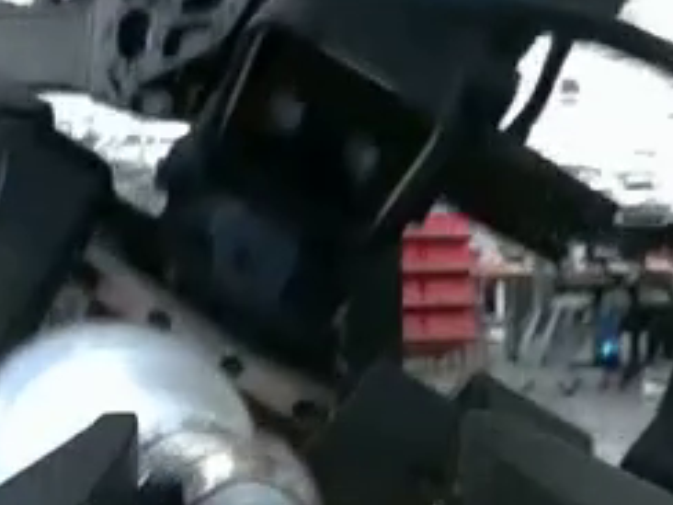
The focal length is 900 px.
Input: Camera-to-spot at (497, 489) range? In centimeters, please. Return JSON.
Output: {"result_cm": 9.6}
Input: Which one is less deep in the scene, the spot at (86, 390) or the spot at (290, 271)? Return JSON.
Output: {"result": "spot at (86, 390)"}
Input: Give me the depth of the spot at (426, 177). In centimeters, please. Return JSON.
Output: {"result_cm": 20.1}
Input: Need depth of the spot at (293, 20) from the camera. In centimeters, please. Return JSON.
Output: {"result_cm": 18.7}
